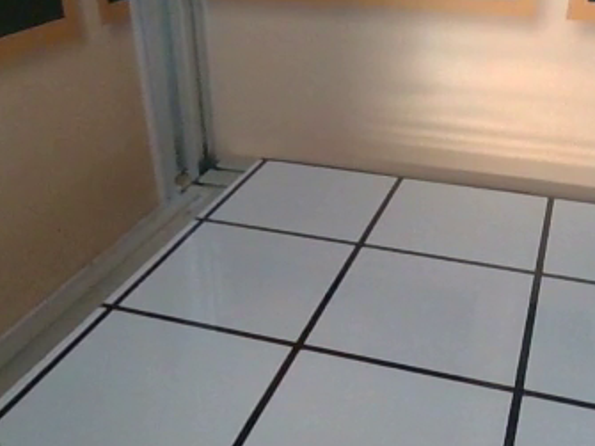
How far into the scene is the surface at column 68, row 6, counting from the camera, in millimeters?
442 millimeters
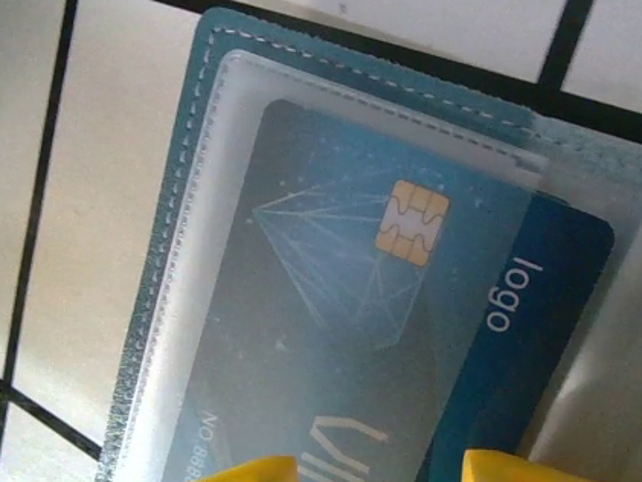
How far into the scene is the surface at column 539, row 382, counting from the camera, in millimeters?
81 millimeters
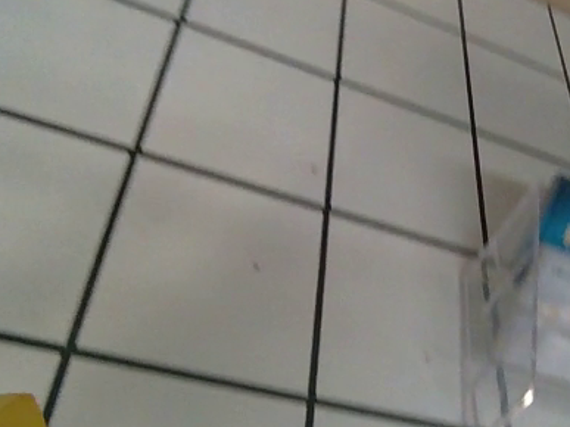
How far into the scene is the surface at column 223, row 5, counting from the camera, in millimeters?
359 millimeters
